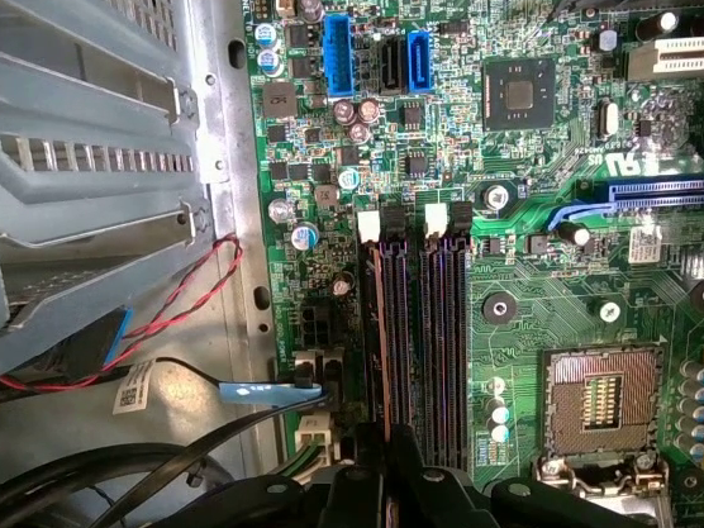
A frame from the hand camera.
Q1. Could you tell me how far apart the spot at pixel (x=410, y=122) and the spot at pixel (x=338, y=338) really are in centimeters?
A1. 7.7cm

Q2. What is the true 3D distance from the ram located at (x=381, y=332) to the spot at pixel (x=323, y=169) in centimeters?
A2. 5.7cm

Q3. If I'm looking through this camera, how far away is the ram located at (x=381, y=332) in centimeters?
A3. 16.4cm

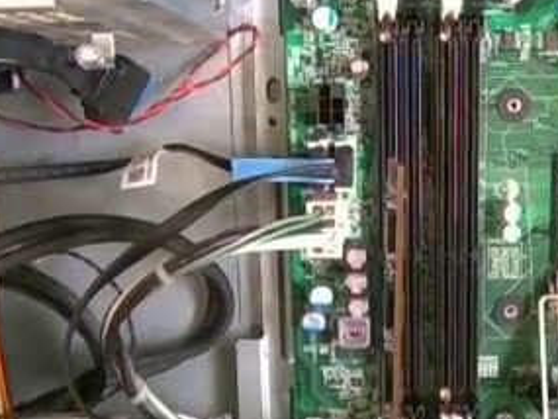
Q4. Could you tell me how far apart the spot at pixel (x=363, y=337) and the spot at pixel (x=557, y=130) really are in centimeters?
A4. 10.1cm

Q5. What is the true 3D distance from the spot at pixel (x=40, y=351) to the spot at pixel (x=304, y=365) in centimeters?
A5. 10.0cm

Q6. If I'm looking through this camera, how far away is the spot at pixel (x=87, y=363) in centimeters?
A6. 29.3cm

